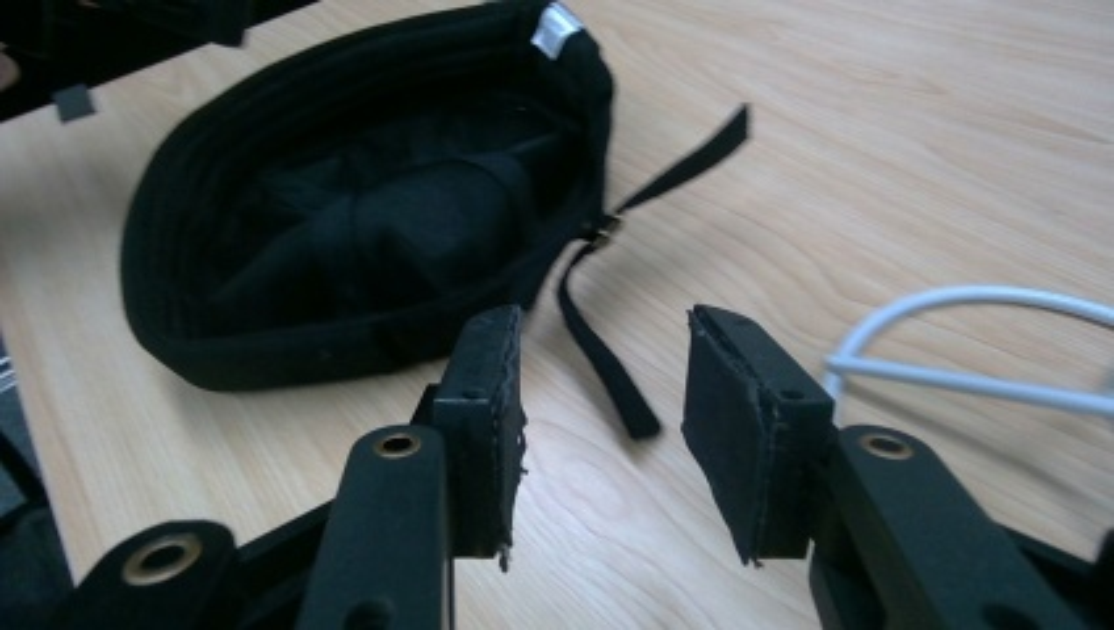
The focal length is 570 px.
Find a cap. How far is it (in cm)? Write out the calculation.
Location: (356, 224)
Edges: (121, 264), (608, 143)
Apparent size = √((608 − 121)² + (264 − 143)²) = 502 px
Actual size ≈ 19.2 cm
Distance from the camera = focal length × actual size / apparent size = 570 × 19.2 / 502 = 21.8 cm
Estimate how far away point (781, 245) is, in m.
0.230
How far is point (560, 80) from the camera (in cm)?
24.8
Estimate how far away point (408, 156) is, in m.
0.279
